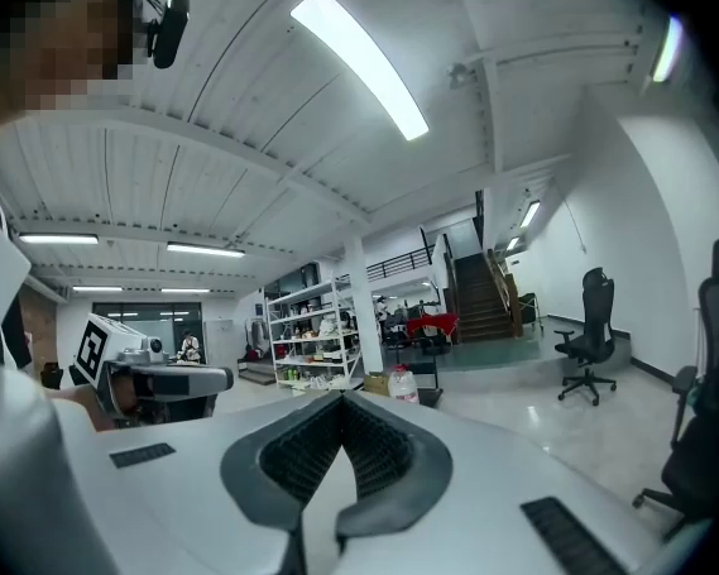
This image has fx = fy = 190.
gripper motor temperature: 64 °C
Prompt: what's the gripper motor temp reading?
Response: The gripper motor is at 64 °C.

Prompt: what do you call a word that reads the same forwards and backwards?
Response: It's called a palindrome.

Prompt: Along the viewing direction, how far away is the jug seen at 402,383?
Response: 165 centimetres

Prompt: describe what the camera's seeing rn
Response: A wide-angle view of a large white indoor space with dark gripper jaws in the foreground, a white shelving unit, a staircase and black office chairs.

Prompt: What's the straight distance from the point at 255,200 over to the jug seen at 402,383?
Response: 272 centimetres

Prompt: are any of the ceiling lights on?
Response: Yes, several of the ceiling lights are on.

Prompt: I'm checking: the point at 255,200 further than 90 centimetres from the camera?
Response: Yes

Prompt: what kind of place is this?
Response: It looks like a big indoor workshop or lab space with a shiny light floor.

